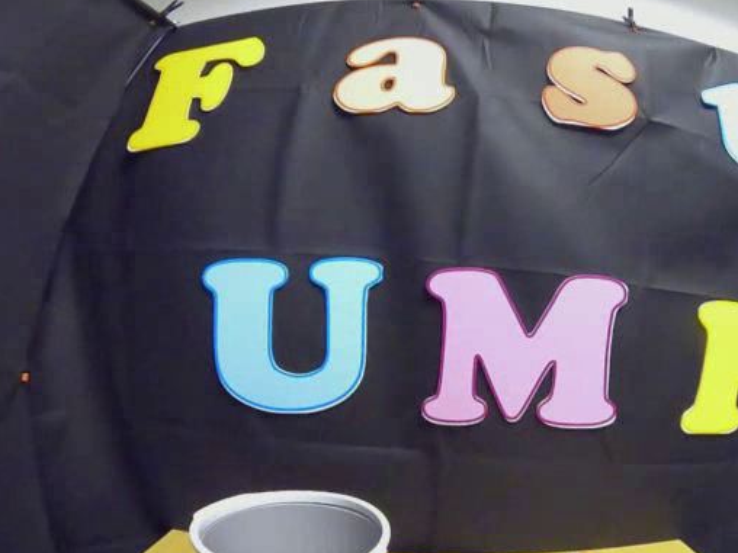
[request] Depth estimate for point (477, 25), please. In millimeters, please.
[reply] ~575mm.
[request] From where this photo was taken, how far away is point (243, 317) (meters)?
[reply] ~0.553m.
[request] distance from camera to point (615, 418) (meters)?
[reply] ~0.478m.
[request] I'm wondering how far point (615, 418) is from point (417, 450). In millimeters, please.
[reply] ~249mm.
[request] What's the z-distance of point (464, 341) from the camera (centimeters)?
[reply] ~51.6cm.
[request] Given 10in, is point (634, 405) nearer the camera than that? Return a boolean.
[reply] False
